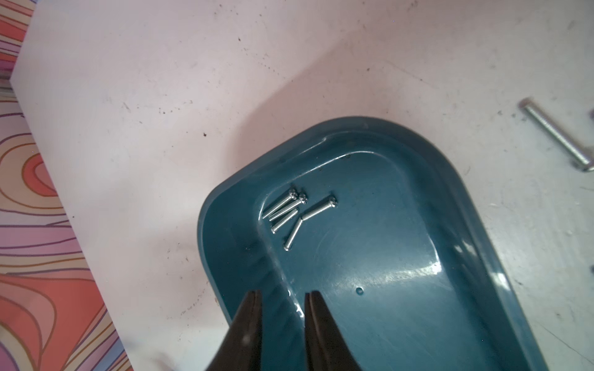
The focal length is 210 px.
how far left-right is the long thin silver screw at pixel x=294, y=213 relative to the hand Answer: 0.003 m to the right.
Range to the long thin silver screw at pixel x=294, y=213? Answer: 0.190 m.
